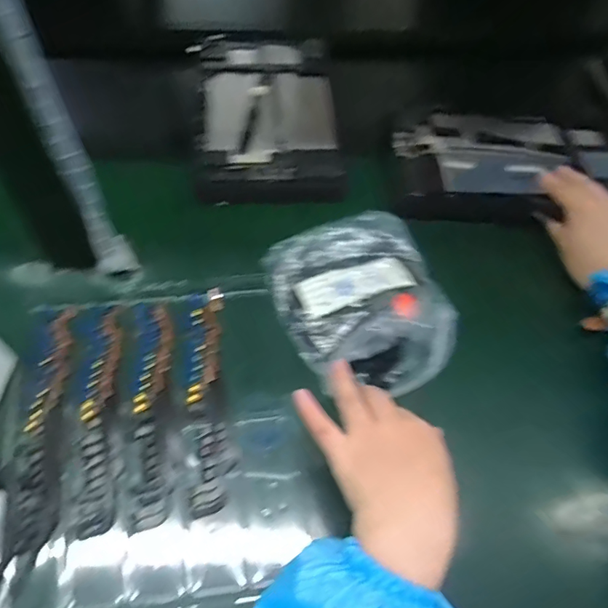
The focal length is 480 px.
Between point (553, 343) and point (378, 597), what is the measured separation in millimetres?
352

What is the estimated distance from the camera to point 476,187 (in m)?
0.527

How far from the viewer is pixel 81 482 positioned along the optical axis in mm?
333

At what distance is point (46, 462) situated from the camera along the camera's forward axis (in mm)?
339

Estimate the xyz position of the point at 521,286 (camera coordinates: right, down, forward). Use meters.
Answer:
(0.218, -0.013, 0.504)

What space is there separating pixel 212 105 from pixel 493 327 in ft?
1.285

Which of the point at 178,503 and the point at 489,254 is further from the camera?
the point at 489,254

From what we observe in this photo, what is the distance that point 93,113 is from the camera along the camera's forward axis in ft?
3.380

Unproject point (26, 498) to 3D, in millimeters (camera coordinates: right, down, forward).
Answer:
(-200, 140, 323)

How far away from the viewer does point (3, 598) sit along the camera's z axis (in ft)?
0.937

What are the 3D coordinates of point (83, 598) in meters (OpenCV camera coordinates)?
(-0.145, 0.193, 0.286)

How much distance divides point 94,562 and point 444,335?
0.316 metres

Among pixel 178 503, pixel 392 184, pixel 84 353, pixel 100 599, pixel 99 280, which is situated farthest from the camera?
pixel 392 184

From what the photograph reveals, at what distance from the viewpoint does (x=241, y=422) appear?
367 mm

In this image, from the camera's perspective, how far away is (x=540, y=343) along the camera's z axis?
50.3 cm

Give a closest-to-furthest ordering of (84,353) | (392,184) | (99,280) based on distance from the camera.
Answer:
(84,353)
(99,280)
(392,184)

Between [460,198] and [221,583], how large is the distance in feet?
1.430

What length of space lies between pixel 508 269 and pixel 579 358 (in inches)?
4.36

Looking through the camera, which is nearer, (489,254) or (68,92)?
(489,254)

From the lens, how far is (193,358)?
0.398 meters

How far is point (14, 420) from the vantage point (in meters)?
0.354

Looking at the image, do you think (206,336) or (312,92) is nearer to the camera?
(206,336)

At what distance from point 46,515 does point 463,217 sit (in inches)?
18.84
